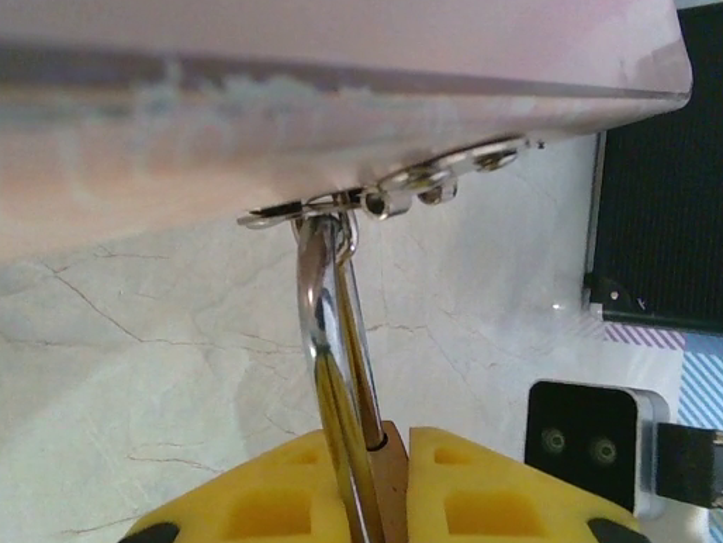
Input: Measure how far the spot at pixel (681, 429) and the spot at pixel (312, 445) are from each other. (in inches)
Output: About 5.5in.
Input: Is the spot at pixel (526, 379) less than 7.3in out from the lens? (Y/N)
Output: N.
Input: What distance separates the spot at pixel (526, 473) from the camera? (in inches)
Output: About 2.9in from the camera.
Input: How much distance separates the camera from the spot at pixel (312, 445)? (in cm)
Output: I'd say 8.4cm.
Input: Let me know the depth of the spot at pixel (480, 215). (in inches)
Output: About 12.7in.
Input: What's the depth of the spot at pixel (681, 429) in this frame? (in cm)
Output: I'd say 17.1cm.
